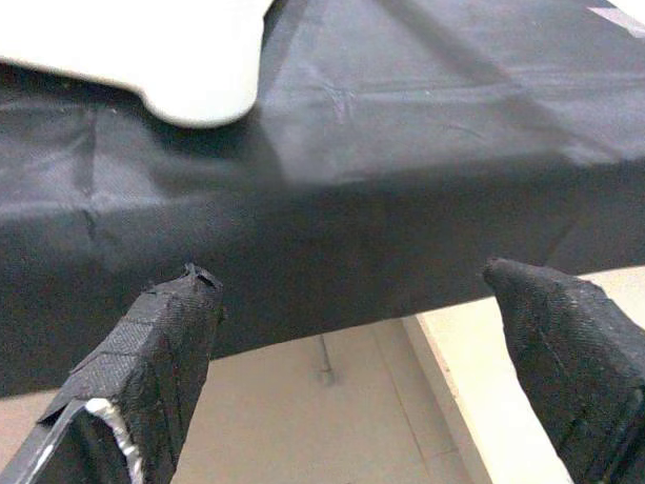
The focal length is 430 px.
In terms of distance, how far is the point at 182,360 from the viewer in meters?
0.079

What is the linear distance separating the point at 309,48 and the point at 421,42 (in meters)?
0.082

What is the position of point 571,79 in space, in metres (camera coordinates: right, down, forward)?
(0.172, -0.112, 0.292)

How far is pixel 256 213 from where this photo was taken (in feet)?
0.622

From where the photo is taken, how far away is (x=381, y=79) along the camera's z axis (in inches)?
10.16

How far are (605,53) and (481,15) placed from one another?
0.326ft

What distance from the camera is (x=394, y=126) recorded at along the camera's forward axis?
0.229m

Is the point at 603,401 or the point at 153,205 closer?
the point at 603,401

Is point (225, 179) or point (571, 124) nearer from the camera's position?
point (225, 179)

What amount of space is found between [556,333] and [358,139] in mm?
156

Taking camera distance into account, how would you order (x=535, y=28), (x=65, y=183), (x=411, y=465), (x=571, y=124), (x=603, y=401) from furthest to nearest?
(x=411, y=465), (x=535, y=28), (x=571, y=124), (x=65, y=183), (x=603, y=401)

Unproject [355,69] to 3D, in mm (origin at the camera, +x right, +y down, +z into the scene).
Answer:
(20, -105, 260)

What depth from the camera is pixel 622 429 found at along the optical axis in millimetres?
64

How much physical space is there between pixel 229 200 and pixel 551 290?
13.7cm

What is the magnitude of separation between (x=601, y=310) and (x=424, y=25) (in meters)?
0.287

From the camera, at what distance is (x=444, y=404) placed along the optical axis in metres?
0.825

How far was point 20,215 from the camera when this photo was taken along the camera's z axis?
6.47 inches

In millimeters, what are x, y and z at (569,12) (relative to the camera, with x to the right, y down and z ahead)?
(211, -196, 361)

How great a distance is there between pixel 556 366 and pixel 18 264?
188mm

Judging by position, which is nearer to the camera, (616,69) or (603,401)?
(603,401)

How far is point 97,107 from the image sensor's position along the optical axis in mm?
202

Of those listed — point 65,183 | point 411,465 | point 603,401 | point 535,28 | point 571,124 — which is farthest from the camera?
point 411,465

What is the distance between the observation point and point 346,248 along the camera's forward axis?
0.215m
